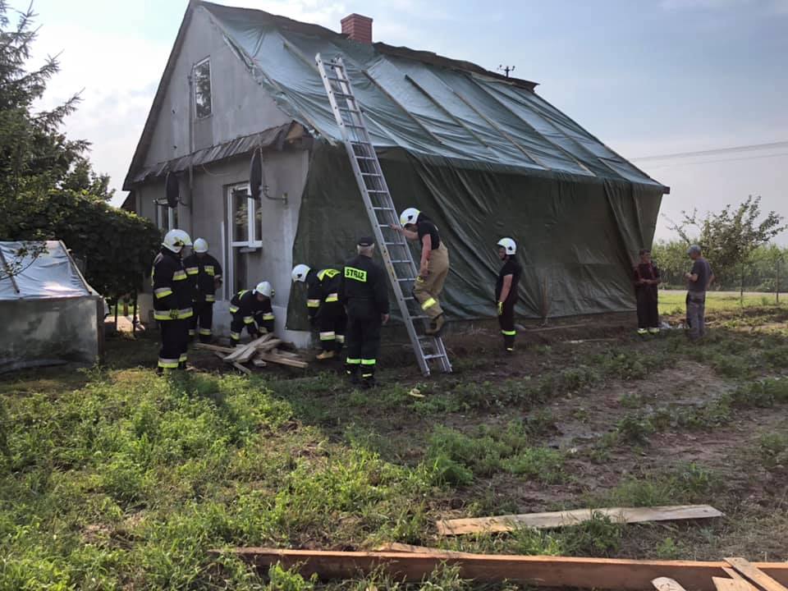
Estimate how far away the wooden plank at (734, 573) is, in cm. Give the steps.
Edges: (724, 567), (741, 579)
Physical span ~ 9.6 cm
Apparent span = sqrt((741 - 724)**2 + (579 - 567)**2) = 21 px
Focal length ~ 570 px
Depth = focal length * physical span / apparent span = 570 * 9.6 / 21 = 260.6 cm
